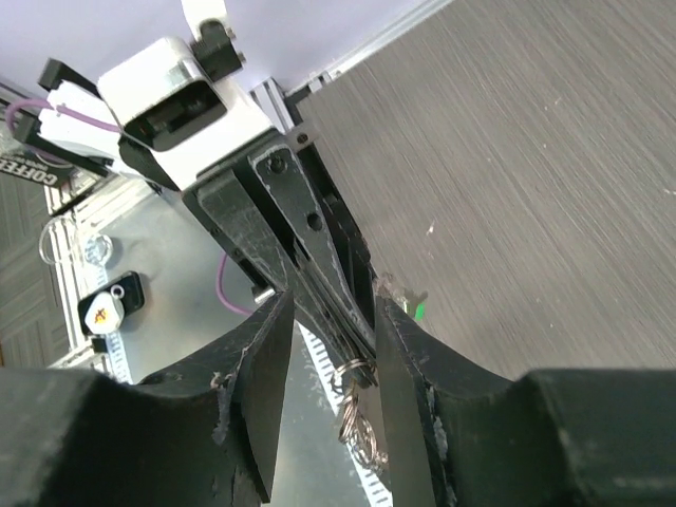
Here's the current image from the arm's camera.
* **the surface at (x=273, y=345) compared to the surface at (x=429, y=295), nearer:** The surface at (x=273, y=345).
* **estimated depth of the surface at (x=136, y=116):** 16.4cm.
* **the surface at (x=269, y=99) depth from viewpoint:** 74.0cm.
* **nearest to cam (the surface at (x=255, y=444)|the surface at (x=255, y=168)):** The surface at (x=255, y=444).
